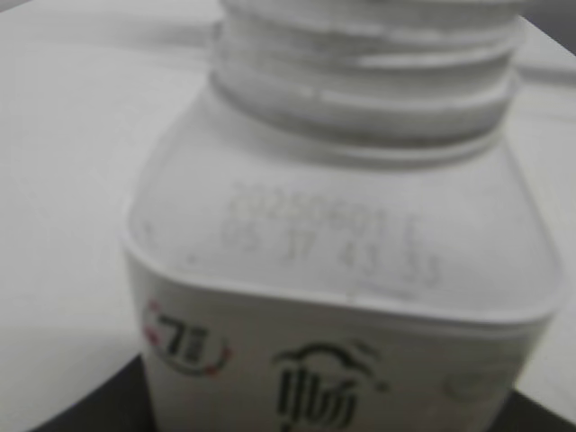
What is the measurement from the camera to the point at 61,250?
16.9cm

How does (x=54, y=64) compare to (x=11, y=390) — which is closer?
(x=11, y=390)

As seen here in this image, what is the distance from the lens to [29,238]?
0.571 ft

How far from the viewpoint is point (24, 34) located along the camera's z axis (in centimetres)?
38.9

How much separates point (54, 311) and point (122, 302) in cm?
2.0

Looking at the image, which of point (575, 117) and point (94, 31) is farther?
point (94, 31)

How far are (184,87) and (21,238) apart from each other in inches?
6.90

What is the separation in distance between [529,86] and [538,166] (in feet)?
0.445

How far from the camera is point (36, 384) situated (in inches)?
4.70

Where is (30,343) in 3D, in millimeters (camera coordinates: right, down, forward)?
(-75, 41, 130)

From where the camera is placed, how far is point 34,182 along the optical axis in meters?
0.208

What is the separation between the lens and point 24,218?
185 millimetres

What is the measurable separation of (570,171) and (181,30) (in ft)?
1.133

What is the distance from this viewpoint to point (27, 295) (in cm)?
14.8

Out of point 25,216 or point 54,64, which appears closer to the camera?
point 25,216

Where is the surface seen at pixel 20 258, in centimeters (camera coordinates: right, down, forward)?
(-9.8, 2.1, 16.4)

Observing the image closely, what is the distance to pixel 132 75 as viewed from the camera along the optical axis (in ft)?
1.080
